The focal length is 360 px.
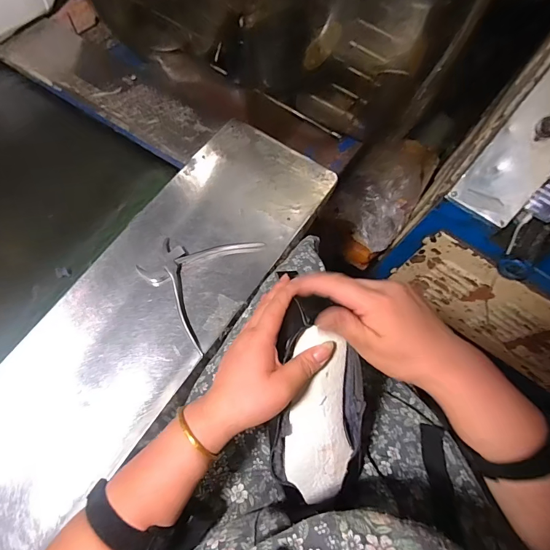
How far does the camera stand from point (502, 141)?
783 mm

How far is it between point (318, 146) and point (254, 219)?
0.932ft

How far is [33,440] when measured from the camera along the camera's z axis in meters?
0.43

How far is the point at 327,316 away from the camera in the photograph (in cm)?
30.3

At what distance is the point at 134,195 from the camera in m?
0.63

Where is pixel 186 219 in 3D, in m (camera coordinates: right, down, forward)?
(-0.144, -0.085, 0.574)

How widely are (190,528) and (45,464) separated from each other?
0.815 ft

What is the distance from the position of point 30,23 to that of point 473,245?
103.8 centimetres

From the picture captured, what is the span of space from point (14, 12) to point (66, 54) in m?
0.11

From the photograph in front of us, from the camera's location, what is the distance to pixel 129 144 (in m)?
0.67

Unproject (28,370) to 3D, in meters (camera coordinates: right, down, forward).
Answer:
(-0.340, 0.131, 0.451)

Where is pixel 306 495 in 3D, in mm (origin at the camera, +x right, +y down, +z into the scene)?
(34, 242, 378)

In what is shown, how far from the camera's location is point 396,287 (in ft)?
1.04

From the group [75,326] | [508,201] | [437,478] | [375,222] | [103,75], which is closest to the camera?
[437,478]

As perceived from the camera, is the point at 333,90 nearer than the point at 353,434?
No

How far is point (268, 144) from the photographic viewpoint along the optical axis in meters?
0.66

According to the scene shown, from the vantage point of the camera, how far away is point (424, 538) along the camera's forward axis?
0.26m

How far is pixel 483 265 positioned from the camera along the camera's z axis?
881 mm

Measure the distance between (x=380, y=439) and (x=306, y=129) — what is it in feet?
1.96

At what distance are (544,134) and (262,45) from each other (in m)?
0.54

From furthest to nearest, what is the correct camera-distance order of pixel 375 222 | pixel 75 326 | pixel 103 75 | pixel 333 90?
pixel 375 222 > pixel 333 90 > pixel 103 75 > pixel 75 326

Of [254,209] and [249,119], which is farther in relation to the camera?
[249,119]

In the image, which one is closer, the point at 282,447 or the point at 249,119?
the point at 282,447
